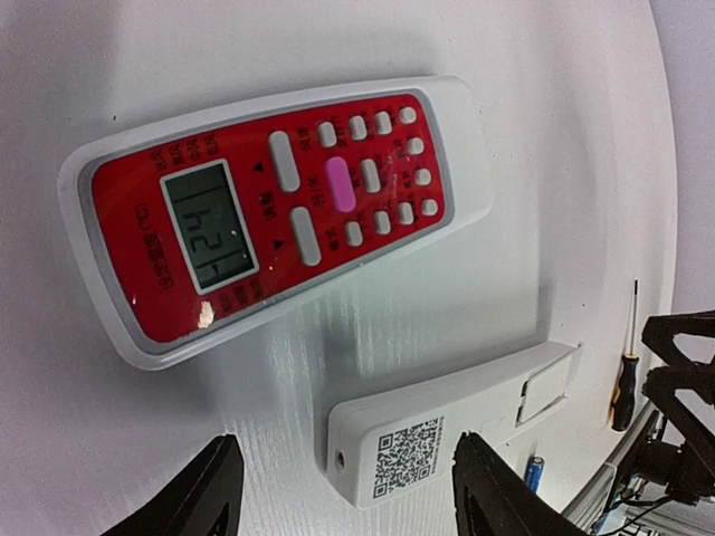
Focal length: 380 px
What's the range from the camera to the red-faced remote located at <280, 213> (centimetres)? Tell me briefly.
8.9 cm.

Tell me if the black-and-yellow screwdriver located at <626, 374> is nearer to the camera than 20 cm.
No.

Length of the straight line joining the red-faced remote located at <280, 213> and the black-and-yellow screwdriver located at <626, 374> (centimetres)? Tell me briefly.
About 38.1 cm.

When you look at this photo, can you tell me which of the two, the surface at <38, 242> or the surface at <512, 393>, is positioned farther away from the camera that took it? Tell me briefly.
The surface at <512, 393>.

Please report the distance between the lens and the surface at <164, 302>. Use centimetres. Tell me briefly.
That's 7.6 cm.

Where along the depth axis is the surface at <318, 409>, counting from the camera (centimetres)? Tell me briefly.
That's 11.9 cm.

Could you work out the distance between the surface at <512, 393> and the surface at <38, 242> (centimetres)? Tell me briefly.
Best guess: 17.4 cm.

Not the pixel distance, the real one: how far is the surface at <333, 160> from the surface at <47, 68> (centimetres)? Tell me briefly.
8.1 cm

